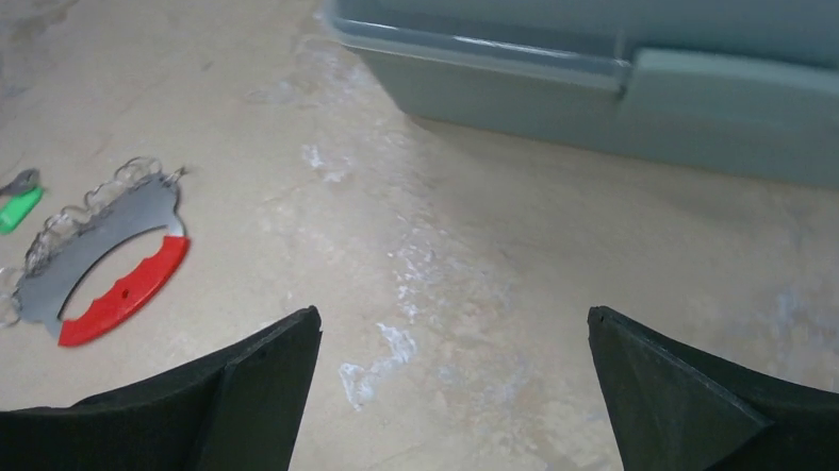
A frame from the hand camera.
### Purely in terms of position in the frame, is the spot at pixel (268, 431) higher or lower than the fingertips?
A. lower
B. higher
A

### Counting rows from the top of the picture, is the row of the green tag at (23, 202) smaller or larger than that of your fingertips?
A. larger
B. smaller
B

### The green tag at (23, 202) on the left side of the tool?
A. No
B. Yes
B

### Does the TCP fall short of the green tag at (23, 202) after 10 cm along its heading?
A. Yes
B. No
A

